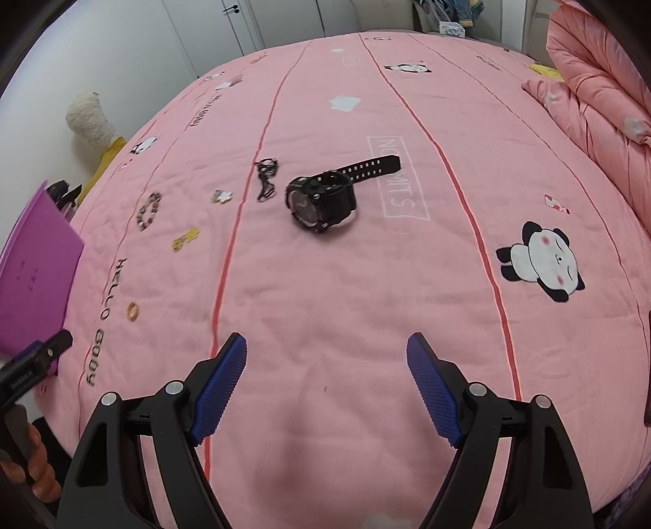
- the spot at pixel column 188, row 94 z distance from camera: 27.3 in
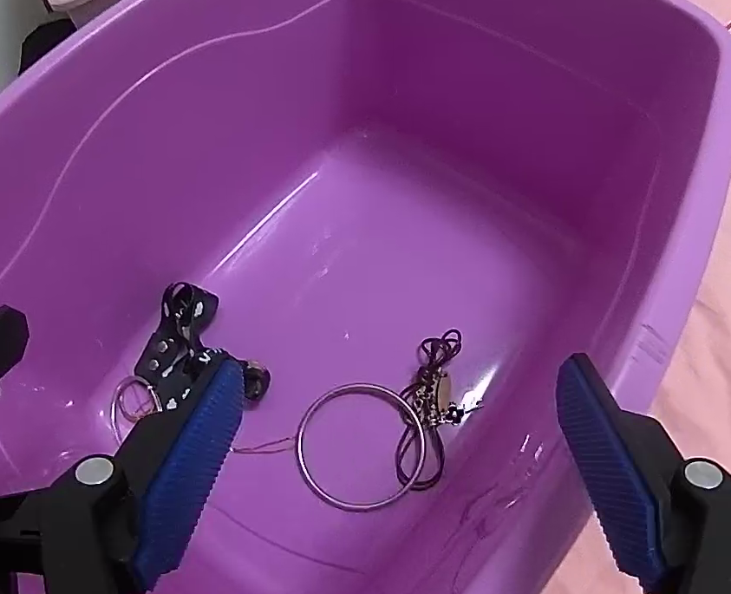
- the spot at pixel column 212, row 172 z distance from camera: 12.0 in
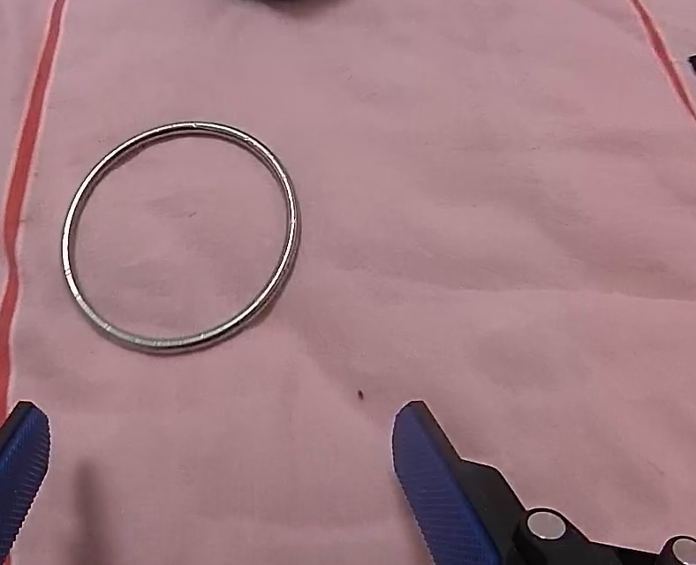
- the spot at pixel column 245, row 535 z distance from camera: 4.8 in
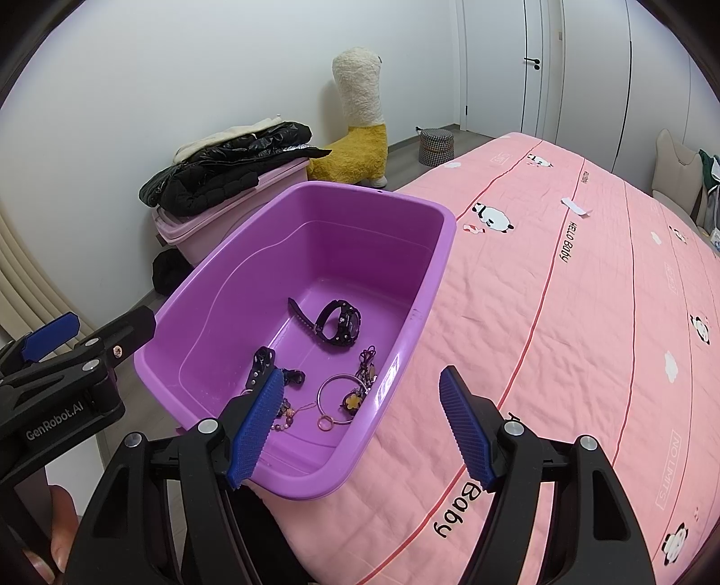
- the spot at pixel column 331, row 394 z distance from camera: 14.8 in
